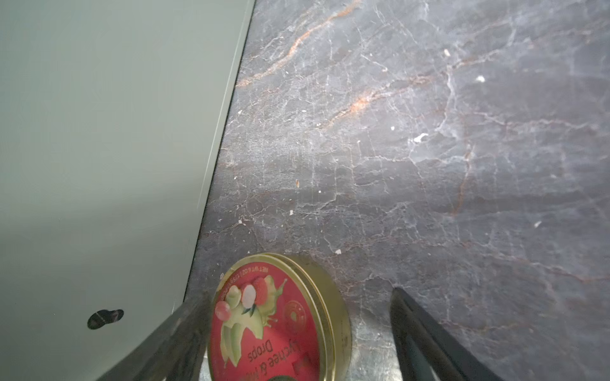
how far in front of the tool tip is the gold tin at 312,279, along the approach
Report lengths in cm.
=> Still 3.3 centimeters.
does the gripper's pointing line pass within 1 centimeter of the gold tin at 312,279
(Y/N)
=> N.
